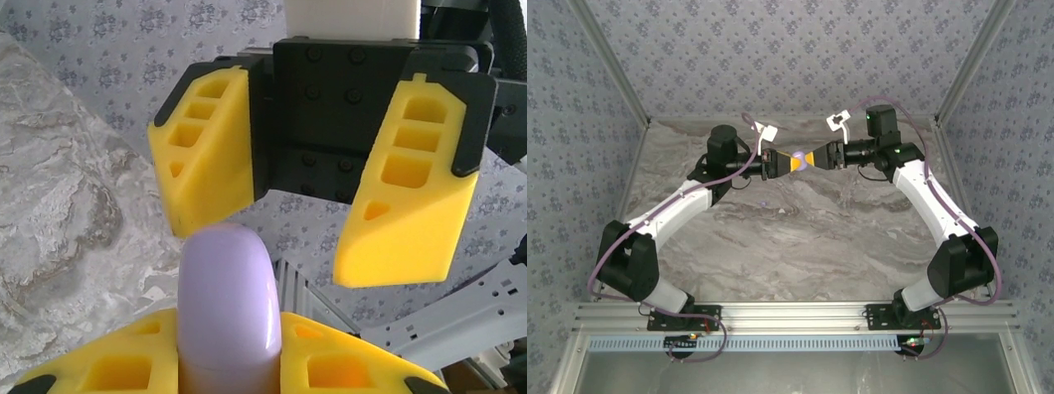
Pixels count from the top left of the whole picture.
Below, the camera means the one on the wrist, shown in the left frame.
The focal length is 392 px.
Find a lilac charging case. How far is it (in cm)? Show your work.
Location: (228, 298)
Edge pixels: (177, 325), (280, 325)
Apparent size = 280 - 177 = 103 px
True size ≈ 1.9 cm
Distance from the camera = focal length * true size / apparent size = 392 * 1.9 / 103 = 7.2 cm
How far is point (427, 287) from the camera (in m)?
0.770
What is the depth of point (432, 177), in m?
0.095
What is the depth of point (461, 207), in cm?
9.4
